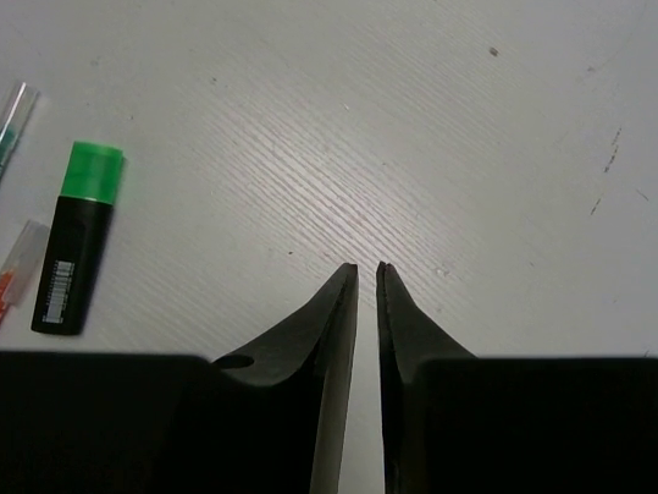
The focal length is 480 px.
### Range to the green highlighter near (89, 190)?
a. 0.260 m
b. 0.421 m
a.

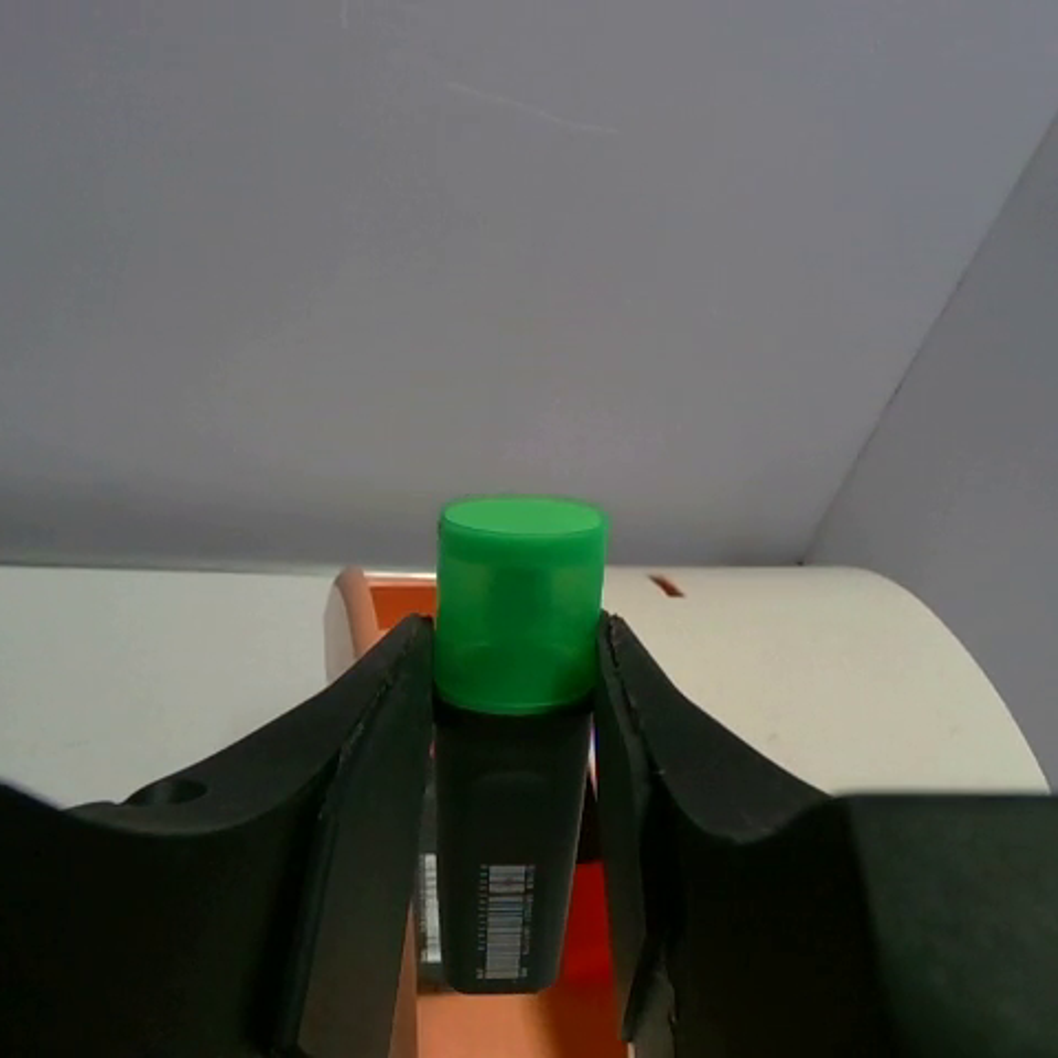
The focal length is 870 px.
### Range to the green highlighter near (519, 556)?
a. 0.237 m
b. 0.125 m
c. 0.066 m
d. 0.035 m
b.

